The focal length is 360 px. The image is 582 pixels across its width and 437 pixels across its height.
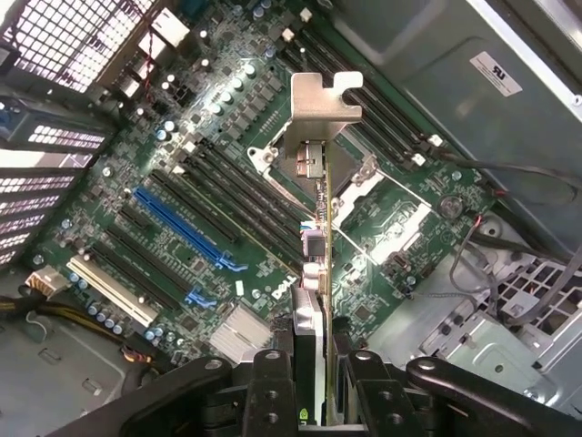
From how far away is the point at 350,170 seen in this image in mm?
306

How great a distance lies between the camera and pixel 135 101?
292mm

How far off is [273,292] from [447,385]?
238 mm

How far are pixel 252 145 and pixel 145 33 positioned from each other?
113 mm

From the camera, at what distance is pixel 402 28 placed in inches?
9.05

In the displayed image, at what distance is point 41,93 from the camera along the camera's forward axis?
0.22m

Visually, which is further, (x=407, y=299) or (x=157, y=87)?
(x=407, y=299)

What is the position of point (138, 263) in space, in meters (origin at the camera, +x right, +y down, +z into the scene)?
(-0.133, 0.036, 0.314)

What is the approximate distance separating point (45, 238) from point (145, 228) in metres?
0.09

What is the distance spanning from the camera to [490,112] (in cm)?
23.1

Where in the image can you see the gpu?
(319, 182)

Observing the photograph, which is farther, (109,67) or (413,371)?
(109,67)

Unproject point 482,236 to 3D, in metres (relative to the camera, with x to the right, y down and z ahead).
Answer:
(0.179, 0.012, 0.331)

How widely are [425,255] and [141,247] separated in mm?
253

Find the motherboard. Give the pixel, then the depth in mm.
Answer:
(155,155), 301 mm

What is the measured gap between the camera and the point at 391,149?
0.31 metres

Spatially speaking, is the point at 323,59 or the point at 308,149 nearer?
the point at 308,149

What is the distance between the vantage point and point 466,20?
18.0 cm

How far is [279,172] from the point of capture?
306 mm
